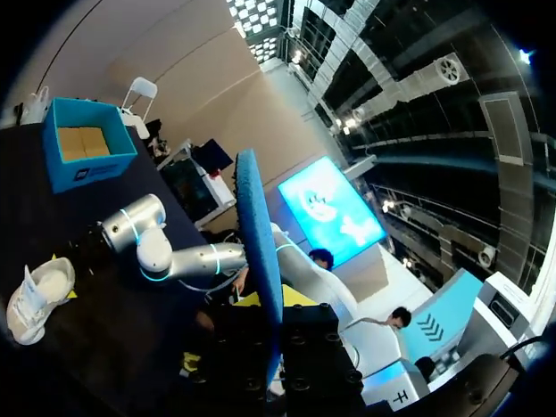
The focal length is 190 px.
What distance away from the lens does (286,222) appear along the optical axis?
83.46 inches

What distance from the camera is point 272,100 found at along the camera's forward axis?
2140 mm

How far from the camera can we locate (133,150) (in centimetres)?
56.3

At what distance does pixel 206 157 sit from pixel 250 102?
1095mm

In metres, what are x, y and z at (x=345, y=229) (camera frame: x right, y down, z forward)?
(0.604, 0.184, 1.600)

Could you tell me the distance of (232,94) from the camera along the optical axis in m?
2.168

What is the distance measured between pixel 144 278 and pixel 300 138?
6.893ft

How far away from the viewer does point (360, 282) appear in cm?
224.1

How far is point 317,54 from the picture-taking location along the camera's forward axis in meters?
4.129

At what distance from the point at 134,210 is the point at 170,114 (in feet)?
7.863

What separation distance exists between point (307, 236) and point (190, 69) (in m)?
2.421

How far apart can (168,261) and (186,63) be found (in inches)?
94.66

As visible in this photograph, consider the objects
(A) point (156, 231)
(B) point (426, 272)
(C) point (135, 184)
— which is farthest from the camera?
(B) point (426, 272)

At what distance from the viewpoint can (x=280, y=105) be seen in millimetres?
2136

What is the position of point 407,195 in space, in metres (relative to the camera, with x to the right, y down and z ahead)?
(4.016, -0.430, 4.865)

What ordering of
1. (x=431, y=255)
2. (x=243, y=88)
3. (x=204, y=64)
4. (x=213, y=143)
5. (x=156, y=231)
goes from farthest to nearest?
(x=431, y=255), (x=243, y=88), (x=204, y=64), (x=213, y=143), (x=156, y=231)

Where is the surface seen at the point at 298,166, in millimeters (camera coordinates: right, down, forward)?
(241, -499, 2175)

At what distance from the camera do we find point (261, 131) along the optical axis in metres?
2.180

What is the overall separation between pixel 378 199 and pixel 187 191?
247.62 inches

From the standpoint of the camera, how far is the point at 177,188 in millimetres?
1689

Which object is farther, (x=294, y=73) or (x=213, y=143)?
(x=294, y=73)

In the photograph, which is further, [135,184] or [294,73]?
[294,73]

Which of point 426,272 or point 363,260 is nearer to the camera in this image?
point 363,260
